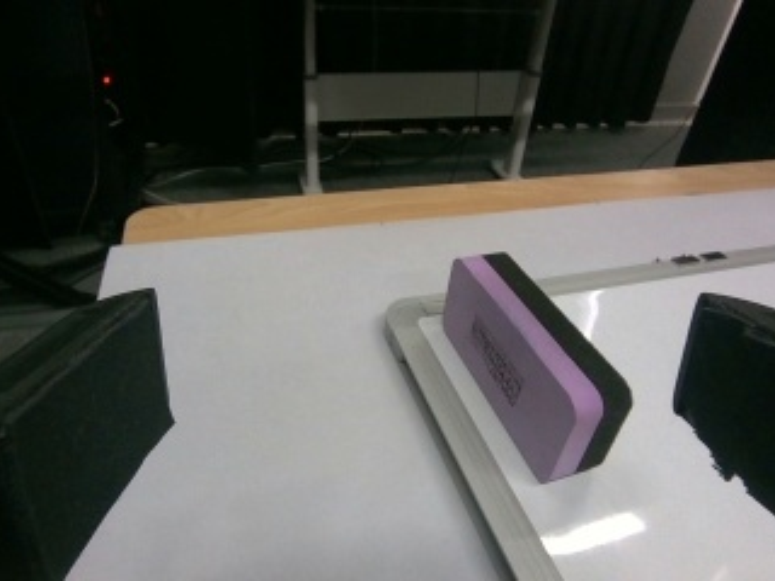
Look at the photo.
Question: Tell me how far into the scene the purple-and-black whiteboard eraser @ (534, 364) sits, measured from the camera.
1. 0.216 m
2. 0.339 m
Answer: 1. 0.216 m

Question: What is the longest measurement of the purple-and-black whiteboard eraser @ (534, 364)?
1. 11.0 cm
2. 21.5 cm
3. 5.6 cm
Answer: 1. 11.0 cm

